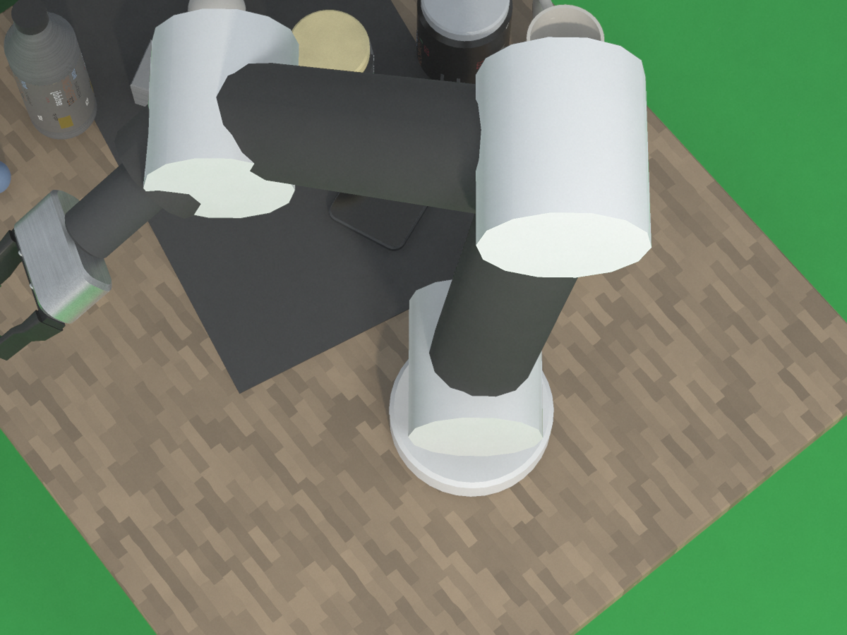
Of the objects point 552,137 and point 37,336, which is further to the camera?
point 37,336

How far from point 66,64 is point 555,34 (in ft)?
1.464

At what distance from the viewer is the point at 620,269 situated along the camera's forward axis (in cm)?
188.7

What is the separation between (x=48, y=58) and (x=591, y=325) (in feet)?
1.754

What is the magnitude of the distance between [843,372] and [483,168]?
669 millimetres

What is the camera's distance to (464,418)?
163.7cm

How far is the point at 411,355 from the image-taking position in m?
1.696

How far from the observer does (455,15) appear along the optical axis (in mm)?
1848

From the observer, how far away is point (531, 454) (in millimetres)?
1790

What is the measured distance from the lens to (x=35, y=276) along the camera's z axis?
5.122ft

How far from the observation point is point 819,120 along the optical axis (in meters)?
2.868

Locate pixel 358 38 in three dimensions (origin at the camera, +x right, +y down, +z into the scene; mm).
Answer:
(-56, -243, 1800)

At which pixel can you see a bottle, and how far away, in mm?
(49,71), 1802 mm

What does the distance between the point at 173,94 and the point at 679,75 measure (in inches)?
59.80

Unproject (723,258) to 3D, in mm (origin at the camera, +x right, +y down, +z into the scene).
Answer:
(274, -54, 1891)

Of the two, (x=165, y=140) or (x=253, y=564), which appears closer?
(x=165, y=140)

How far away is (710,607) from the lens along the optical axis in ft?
8.635

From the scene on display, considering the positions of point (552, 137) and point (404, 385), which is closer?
point (552, 137)
